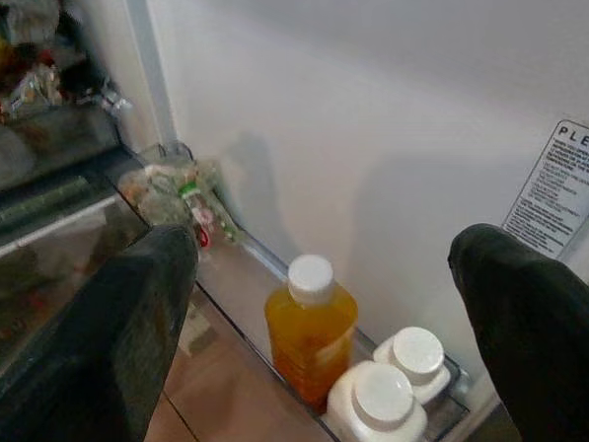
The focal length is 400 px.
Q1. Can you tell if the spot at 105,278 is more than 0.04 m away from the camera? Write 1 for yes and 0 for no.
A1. 1

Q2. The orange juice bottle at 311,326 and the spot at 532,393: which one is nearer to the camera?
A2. spot at 532,393

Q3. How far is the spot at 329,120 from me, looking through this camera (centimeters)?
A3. 31.4

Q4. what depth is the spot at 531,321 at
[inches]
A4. 2.7

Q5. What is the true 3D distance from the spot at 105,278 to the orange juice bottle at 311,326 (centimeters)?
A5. 22.4

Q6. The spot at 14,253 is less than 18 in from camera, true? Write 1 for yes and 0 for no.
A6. 0

